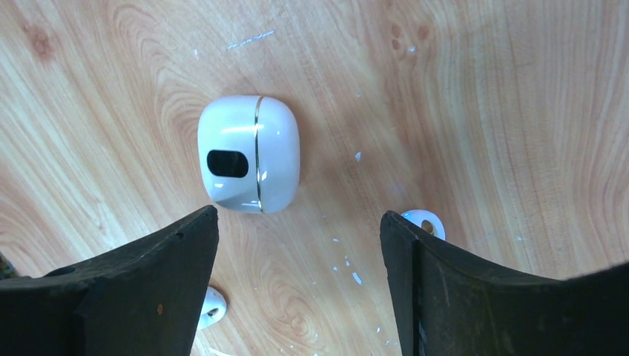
How far is the charging case at (x=248, y=135) from where the fingertips are in cm? A rough figure will do.
=> 4 centimetres
